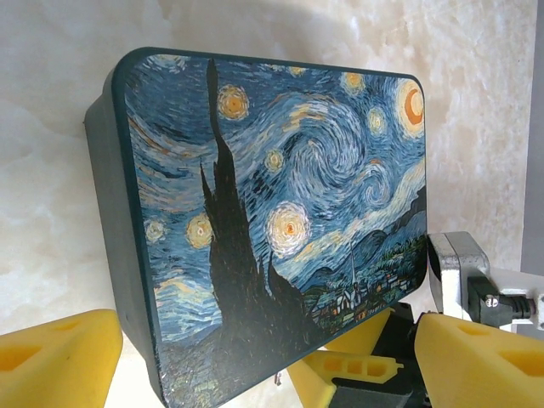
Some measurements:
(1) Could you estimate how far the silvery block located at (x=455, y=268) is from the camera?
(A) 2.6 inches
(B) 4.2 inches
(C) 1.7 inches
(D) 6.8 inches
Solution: (D)
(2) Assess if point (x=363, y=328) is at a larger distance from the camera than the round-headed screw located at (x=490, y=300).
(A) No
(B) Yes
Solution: (B)
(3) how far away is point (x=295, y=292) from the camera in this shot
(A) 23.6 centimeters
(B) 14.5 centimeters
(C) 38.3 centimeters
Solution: (B)
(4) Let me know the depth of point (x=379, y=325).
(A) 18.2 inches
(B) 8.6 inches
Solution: (B)
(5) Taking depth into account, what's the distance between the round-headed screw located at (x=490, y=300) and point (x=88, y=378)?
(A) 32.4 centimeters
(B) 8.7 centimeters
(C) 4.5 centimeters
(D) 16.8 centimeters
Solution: (D)
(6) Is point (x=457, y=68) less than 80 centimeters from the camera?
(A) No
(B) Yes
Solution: (B)
